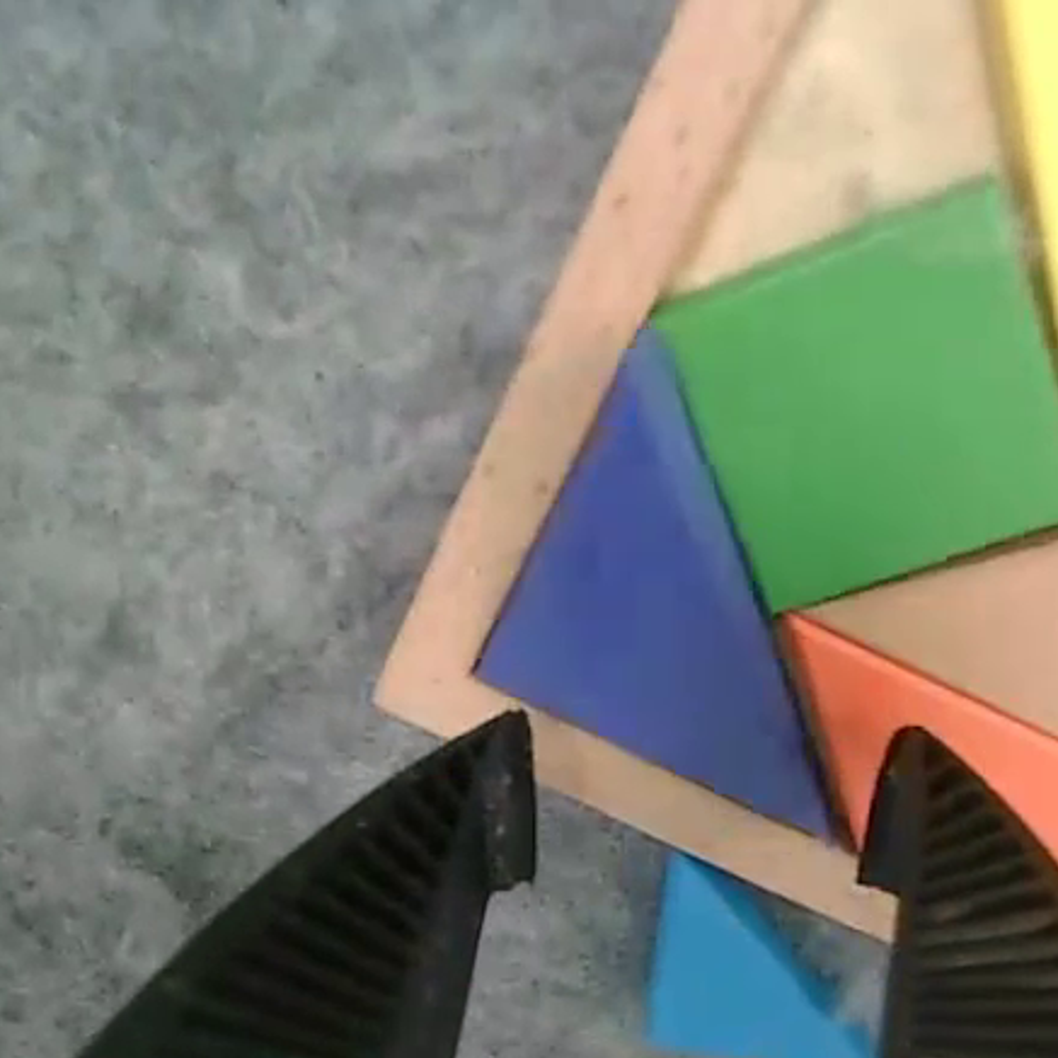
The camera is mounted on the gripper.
the green square physical width:
0.037 m
Euclidean distance the green square at (875, 398) to the dark blue triangle at (633, 594):
0.036 m
closest to lens, the small light blue triangle at (742, 979) or the square wooden tray:
the square wooden tray
